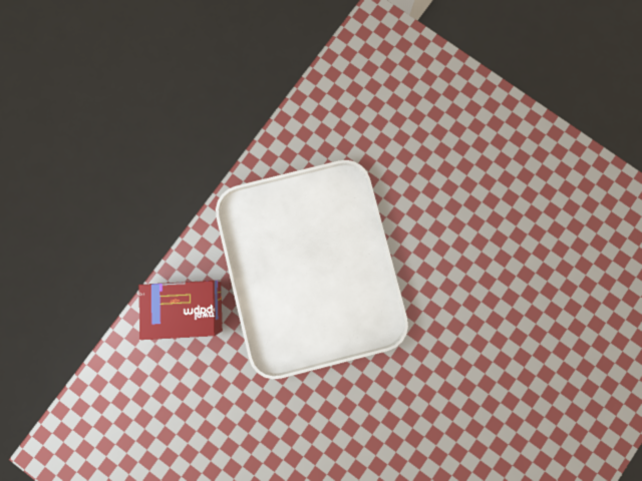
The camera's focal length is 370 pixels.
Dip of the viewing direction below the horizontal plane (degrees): 85°
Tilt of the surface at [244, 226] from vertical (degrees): 90°
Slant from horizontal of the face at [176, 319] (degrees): 0°
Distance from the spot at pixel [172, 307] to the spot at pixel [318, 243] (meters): 0.186m
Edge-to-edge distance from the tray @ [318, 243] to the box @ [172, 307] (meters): 0.015m
